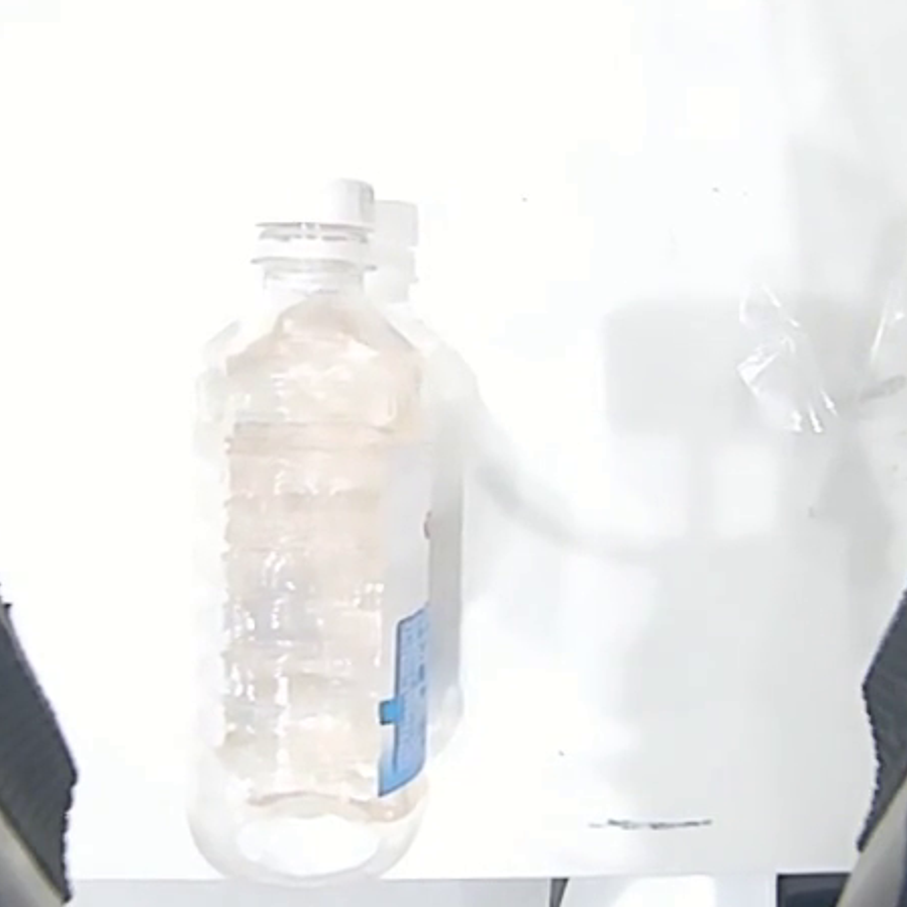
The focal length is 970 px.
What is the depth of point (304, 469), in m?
0.257
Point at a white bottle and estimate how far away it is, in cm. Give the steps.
Location: (314, 396)
Edge pixels: (308, 880), (318, 191)
Apparent span = sqrt((318 - 308)**2 + (880 - 191)**2) = 689 px
Physical span ~ 17.6 cm
Depth = focal length * physical span / apparent span = 970 * 17.6 / 689 = 24.8 cm
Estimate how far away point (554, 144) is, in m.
0.266
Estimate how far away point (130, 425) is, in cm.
29.7
